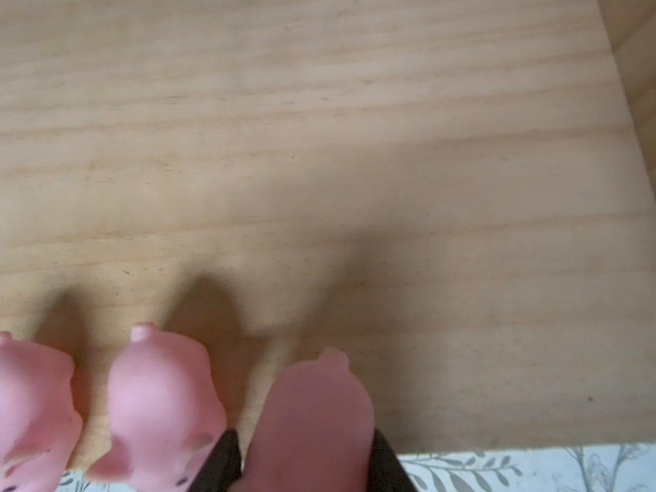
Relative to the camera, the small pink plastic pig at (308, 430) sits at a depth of eight centimetres.
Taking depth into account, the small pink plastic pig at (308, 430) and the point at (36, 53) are nineteen centimetres apart.
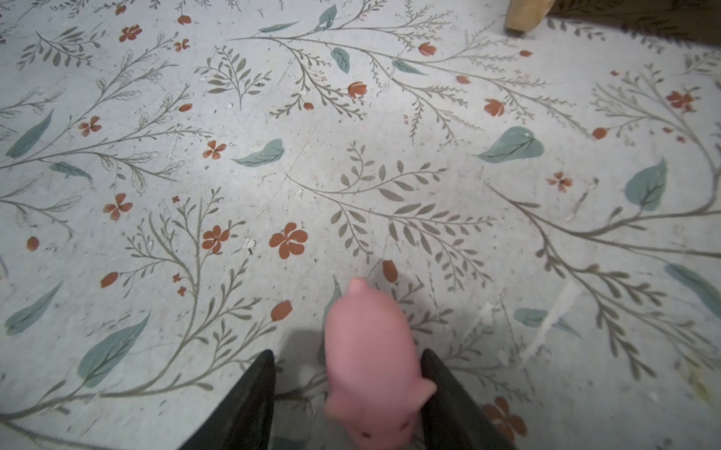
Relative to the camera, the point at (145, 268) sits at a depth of twelve centimetres.
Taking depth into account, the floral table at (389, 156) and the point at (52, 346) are seventeen centimetres apart.
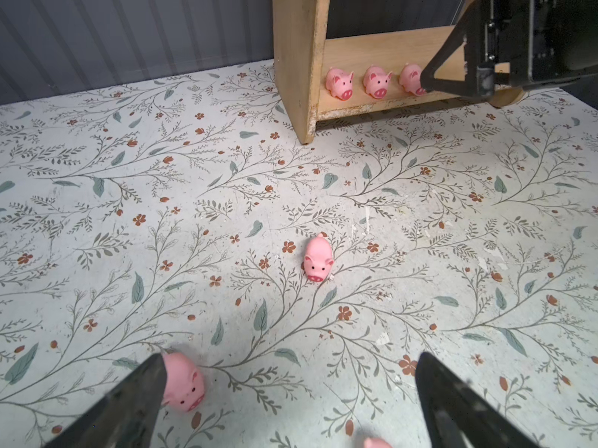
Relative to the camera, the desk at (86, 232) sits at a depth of thirty-one centimetres.
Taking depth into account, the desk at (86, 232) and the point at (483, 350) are forty-seven centimetres apart.
